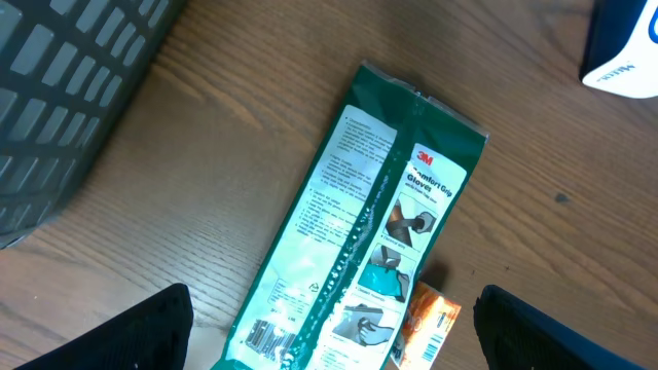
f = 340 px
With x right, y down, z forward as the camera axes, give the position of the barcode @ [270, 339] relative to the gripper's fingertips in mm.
(-50, 96, 185)

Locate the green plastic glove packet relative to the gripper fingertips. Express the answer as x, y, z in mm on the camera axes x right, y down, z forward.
(-9, 82, 185)

